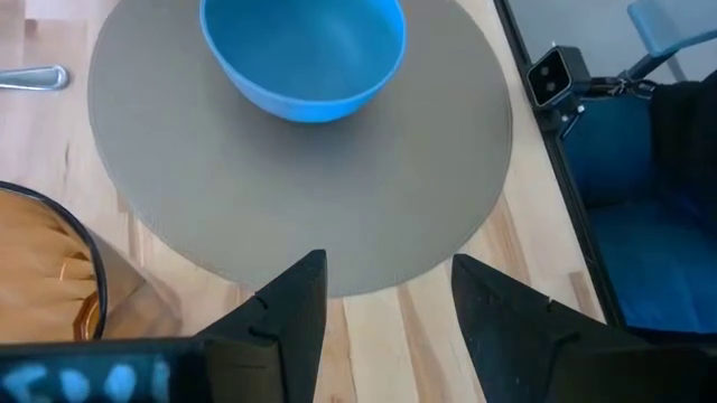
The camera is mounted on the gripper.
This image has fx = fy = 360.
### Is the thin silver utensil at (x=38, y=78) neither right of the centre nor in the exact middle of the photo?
Yes

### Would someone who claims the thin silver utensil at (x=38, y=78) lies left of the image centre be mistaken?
No

